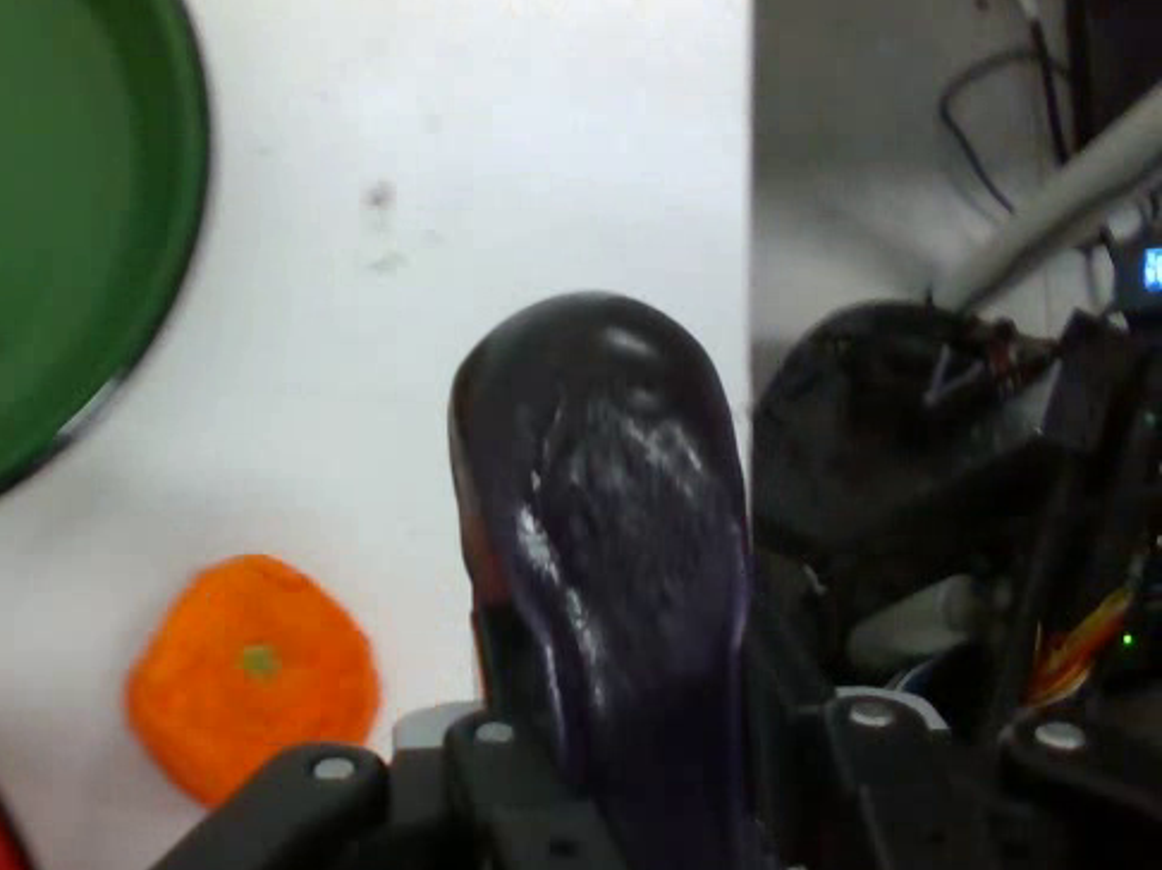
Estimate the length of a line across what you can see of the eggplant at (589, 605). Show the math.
Real span ≈ 3.5 cm
Opposite edges: (478, 619), (748, 587)
Span in the image = √((748 − 478)² + (619 − 587)²) = 272 px
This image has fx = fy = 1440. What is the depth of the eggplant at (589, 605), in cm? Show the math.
Distance from the camera = focal length × real span / span in the image = 1440 × 3.5 / 272 = 18.5 cm
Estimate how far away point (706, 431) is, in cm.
18.8
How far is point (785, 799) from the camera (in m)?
0.170
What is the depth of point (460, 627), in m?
0.372
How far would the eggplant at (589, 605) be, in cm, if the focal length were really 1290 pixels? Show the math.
Distance from the camera = focal length × real span / span in the image = 1290 × 3.5 / 272 = 16.6 cm
